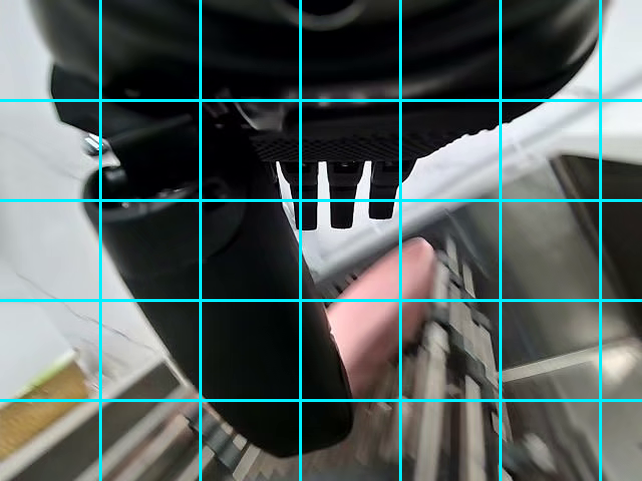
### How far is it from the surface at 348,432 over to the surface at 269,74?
~9.3 centimeters

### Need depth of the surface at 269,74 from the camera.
~4.4 centimeters

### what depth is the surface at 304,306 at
~6.6 centimeters

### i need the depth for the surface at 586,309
~26.7 centimeters

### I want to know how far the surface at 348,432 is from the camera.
~8.9 centimeters

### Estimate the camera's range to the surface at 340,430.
~8.4 centimeters

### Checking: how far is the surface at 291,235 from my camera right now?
~6.3 centimeters

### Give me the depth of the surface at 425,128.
~5.6 centimeters

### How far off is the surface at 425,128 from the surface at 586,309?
~31.0 centimeters

